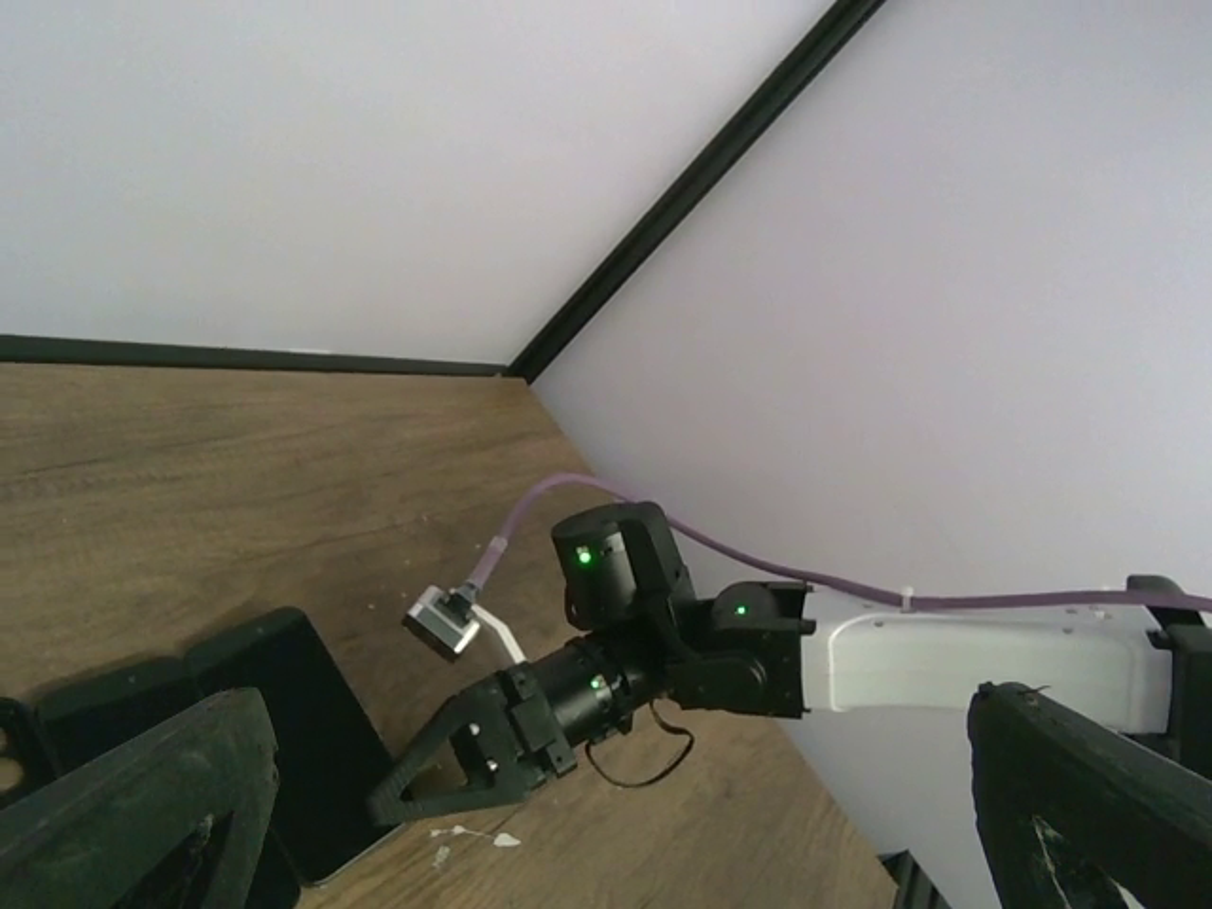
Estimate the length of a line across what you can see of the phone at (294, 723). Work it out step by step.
True size ≈ 14.9 cm
Opposite edges: (243, 623), (360, 852)
Size in pixels = sqrt((360 - 243)^2 + (852 - 623)^2) = 257 px
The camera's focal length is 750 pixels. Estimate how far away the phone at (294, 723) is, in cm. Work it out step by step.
Depth = focal length * true size / size in pixels = 750 * 14.9 / 257 = 43.5 cm
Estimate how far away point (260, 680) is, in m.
0.425
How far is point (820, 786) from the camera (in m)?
0.787
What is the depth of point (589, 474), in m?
0.915
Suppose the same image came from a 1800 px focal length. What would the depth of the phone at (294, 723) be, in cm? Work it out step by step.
Depth = focal length * true size / size in pixels = 1800 * 14.9 / 257 = 104.4 cm
